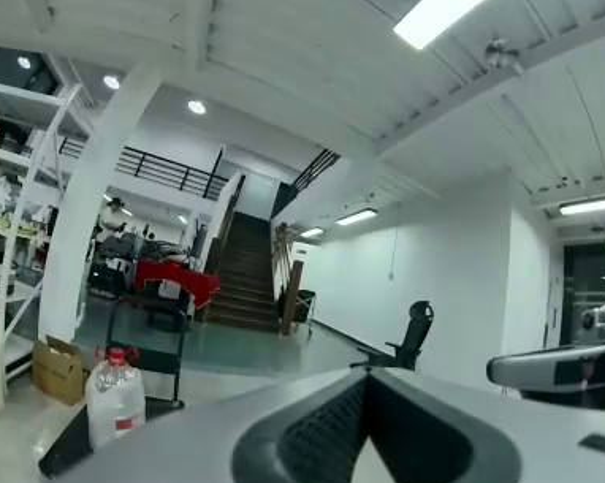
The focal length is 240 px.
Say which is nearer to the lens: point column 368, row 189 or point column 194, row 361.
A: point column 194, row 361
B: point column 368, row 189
A

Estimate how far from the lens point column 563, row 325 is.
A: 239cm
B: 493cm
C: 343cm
A

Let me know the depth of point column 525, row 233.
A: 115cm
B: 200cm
B

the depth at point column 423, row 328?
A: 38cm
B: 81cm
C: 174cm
C

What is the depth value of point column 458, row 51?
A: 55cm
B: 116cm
B

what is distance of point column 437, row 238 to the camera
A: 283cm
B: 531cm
A

